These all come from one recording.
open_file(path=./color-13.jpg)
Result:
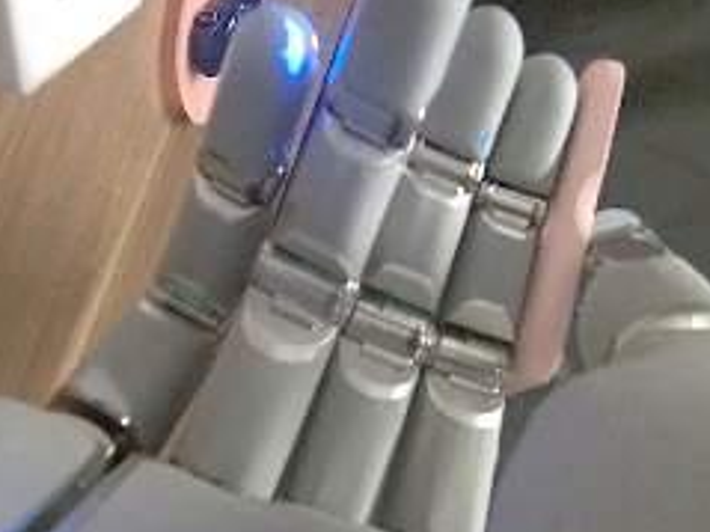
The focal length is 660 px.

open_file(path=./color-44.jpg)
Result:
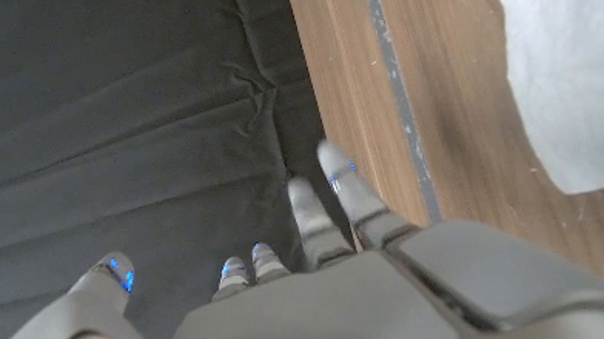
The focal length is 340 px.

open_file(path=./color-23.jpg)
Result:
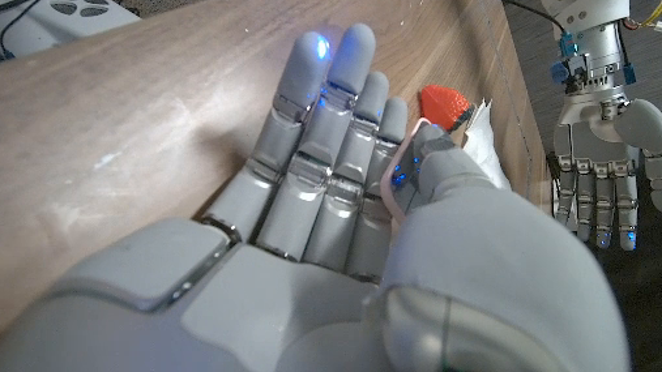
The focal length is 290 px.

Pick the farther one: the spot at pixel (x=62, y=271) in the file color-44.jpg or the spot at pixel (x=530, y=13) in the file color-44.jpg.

It would be the spot at pixel (x=62, y=271) in the file color-44.jpg.

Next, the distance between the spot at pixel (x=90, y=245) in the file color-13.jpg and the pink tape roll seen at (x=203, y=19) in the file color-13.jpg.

Approximately 4.8 inches.

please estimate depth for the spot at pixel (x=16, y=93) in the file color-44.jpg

19.3 inches from the camera.

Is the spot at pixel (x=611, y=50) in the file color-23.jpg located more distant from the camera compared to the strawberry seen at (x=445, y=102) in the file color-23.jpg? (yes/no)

yes

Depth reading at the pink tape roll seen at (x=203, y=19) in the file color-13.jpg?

14.0 inches.

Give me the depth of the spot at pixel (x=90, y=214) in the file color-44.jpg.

I'd say 18.5 inches.

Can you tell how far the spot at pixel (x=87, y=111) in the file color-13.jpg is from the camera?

It's roughly 11.3 inches from the lens.

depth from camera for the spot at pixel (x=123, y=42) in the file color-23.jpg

The depth is 4.6 inches.

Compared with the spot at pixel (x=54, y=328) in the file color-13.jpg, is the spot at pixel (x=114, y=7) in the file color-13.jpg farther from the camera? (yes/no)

no

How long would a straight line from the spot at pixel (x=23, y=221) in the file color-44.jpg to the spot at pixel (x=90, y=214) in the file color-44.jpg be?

Close to 4.5 inches.

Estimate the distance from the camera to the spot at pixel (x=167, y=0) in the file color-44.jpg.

It's about 20.9 inches away.

